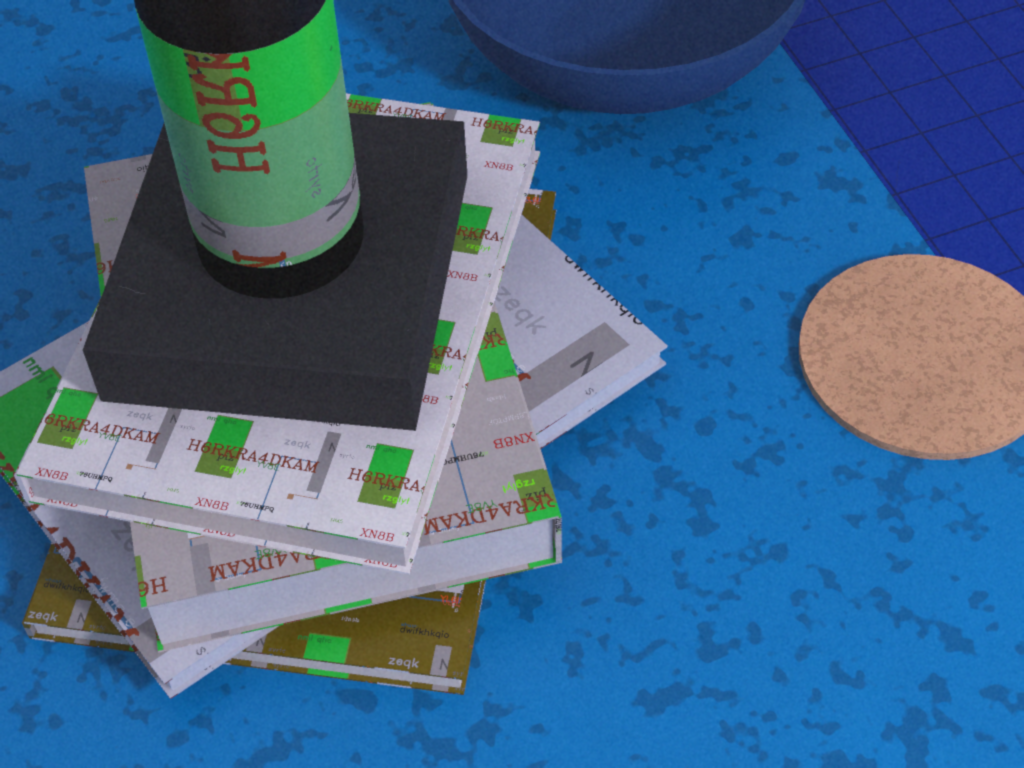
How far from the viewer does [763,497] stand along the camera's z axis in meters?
0.613

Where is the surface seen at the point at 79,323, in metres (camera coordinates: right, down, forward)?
(-0.167, -0.023, 0.669)

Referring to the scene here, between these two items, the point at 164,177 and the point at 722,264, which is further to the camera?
the point at 722,264

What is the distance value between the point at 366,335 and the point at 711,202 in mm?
212

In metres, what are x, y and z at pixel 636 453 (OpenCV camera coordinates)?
(0.045, 0.025, 0.626)

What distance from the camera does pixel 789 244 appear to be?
2.246ft

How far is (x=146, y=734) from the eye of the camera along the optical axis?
563mm

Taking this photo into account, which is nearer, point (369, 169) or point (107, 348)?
point (107, 348)

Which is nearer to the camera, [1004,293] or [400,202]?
[400,202]

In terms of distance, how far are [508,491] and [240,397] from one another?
9.0 centimetres

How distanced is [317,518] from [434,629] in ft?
0.214

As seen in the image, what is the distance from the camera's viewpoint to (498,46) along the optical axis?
2.239 feet

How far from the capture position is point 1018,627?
0.579 metres

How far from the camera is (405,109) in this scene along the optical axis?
2.098ft

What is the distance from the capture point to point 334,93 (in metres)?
0.503

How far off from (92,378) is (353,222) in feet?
0.334

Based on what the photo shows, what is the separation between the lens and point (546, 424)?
60.7 cm
